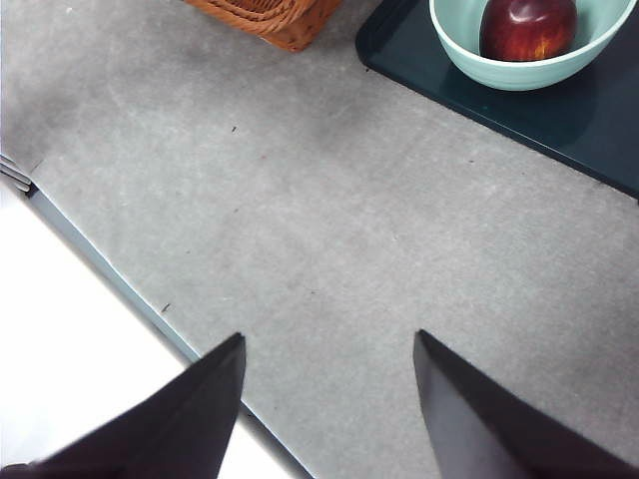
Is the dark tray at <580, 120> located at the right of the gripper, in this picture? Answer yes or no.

yes

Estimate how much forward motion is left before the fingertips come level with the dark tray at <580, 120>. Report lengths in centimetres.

About 20.3 centimetres along the axis.

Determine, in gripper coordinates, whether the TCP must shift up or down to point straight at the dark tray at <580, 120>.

Shift up.

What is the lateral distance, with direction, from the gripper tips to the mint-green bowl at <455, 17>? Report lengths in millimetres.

Looks like 89 millimetres to the right.

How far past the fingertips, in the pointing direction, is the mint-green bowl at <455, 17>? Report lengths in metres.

The mint-green bowl at <455, 17> is 0.247 metres ahead.

